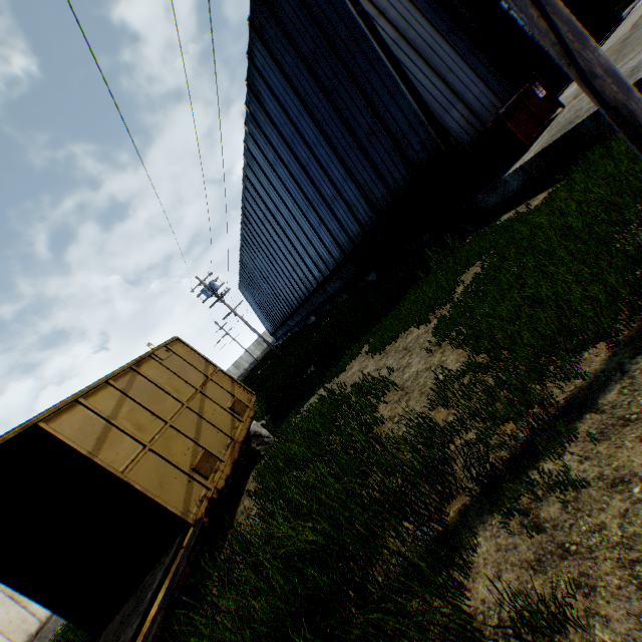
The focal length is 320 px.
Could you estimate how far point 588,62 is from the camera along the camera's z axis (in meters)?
2.41

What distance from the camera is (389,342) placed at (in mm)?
7566

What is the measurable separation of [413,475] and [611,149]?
21.4 feet

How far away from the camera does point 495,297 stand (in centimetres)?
491

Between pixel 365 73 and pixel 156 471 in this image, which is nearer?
pixel 156 471

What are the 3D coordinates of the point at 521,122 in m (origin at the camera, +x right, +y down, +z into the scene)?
(5.20, -5.14, 8.34)

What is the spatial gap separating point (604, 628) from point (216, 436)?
7.43 metres

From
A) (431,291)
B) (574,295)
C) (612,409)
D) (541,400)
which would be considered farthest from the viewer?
(431,291)

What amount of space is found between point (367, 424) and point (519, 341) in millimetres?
2546

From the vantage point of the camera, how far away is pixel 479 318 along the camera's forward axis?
185 inches

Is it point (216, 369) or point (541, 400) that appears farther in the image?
point (216, 369)

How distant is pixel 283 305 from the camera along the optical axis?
3528 cm

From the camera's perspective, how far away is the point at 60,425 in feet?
17.8

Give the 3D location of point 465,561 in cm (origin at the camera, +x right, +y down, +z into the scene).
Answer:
(104, 172, 230)

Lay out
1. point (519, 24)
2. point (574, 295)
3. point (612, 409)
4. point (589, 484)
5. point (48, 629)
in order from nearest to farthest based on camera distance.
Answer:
1. point (589, 484)
2. point (612, 409)
3. point (574, 295)
4. point (519, 24)
5. point (48, 629)

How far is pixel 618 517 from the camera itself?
1.90 meters

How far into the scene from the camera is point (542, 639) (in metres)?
1.72

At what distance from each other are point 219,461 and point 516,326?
255 inches

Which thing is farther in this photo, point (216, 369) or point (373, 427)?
point (216, 369)

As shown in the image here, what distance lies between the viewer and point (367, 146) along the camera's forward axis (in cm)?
1159

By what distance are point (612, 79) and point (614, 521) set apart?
10.1 feet

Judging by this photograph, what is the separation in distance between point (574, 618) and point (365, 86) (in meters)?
12.4

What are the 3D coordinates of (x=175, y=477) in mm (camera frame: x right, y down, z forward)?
(-2774, 2984, 6102)
